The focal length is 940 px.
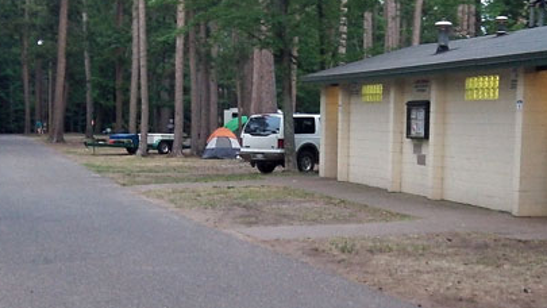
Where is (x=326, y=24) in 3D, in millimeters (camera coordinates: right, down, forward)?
(1660, -4041, 29835)

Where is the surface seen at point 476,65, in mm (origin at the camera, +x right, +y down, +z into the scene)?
(3596, -1568, 16739)

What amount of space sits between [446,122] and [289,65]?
33.0 feet

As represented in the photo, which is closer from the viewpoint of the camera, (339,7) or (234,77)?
(339,7)

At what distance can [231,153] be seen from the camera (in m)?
38.5

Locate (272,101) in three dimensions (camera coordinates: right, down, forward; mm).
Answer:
(-43, -1935, 35437)

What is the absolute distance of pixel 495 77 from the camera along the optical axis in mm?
17497

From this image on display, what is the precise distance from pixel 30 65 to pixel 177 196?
6329cm

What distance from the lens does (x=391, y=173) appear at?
21.5m

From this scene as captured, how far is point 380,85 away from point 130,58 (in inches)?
1662

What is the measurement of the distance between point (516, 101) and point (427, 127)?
3.48 metres

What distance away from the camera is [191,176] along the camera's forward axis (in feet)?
91.7

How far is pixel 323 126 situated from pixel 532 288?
55.7ft

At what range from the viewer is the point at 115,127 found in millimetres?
65361

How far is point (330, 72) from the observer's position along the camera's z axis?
2540cm

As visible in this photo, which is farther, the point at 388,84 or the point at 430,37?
the point at 430,37

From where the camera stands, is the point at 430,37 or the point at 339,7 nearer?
the point at 339,7

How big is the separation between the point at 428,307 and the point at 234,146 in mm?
30339

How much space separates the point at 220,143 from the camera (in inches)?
1527

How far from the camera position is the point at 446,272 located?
10523mm

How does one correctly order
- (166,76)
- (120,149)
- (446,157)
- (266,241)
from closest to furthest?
(266,241) < (446,157) < (120,149) < (166,76)

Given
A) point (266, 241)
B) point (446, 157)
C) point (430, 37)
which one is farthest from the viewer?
point (430, 37)

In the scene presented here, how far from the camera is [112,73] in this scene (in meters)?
69.8
